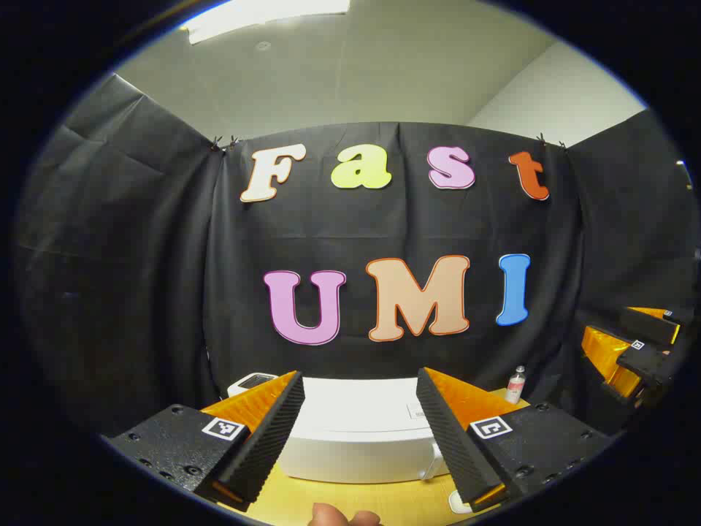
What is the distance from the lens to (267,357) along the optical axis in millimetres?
824

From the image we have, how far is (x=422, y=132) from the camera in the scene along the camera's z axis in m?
0.87

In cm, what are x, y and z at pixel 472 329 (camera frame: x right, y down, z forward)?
(45.3, 27.7, 75.0)

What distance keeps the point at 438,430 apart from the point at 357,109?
1.86m

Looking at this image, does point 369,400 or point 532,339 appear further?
point 532,339

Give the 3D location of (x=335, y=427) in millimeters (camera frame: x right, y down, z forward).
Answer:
(-32, 351, 339)

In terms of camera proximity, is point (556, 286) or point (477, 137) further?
point (477, 137)

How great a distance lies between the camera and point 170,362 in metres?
0.64

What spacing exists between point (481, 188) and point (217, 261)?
1141mm

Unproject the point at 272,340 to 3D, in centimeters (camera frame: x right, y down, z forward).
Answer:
(-30.9, 34.3, 83.1)

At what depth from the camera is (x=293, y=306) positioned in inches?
32.73

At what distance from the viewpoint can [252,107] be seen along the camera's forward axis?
4.357 feet

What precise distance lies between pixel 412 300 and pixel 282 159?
2.834 ft

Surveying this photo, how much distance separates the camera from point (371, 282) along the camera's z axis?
80.7 centimetres

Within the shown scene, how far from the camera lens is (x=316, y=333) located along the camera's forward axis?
2.660 feet

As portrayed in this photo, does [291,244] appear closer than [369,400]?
No

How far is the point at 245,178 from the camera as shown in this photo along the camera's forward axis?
36.51 inches

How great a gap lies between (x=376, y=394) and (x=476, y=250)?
2.139 ft

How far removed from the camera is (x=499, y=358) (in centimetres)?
72.1

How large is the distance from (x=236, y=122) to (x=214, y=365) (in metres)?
1.87

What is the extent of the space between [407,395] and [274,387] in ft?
1.56
